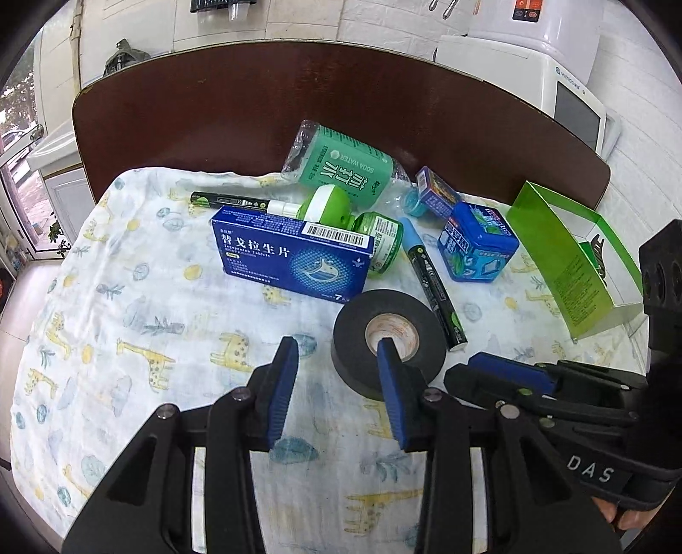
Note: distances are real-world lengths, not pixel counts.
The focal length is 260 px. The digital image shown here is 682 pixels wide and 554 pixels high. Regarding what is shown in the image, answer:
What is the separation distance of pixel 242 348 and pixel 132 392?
0.09 meters

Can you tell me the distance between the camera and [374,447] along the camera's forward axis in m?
0.12

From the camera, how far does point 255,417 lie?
7.0 cm

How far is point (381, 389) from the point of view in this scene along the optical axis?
0.440 feet

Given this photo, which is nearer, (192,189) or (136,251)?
(136,251)

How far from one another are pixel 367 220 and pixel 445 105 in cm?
16.4

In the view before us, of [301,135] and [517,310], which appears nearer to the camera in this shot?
[301,135]

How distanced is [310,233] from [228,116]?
0.17 meters

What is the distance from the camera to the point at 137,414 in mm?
108

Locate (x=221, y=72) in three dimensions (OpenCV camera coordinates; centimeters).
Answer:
(-11.3, -19.2, 16.6)

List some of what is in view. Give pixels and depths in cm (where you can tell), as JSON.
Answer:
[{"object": "card pack", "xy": [435, 192], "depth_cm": 22.4}, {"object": "dark hair clip", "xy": [597, 252]}, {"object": "black tape roll", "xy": [354, 341], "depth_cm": 15.0}, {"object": "black pen", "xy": [230, 200]}, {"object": "green soda bottle", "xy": [341, 162], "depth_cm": 20.4}, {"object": "blue medicine box", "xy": [294, 260], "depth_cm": 16.2}]

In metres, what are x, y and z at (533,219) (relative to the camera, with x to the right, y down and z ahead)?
(0.241, -0.076, 0.260)

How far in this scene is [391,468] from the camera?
11.7cm

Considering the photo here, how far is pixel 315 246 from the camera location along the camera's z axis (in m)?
0.15

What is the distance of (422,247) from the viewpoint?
0.710 ft

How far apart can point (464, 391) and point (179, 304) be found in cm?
19.3

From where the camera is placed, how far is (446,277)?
219 millimetres

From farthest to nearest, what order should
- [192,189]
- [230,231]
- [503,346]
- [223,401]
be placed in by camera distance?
1. [192,189]
2. [503,346]
3. [230,231]
4. [223,401]
